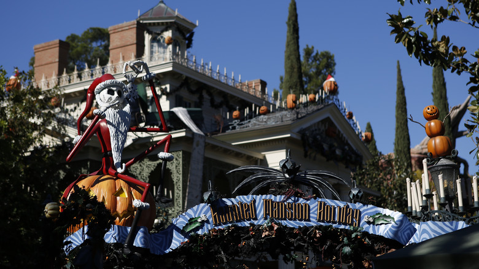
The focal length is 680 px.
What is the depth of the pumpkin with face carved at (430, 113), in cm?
1306.2
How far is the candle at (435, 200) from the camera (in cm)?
1181.2
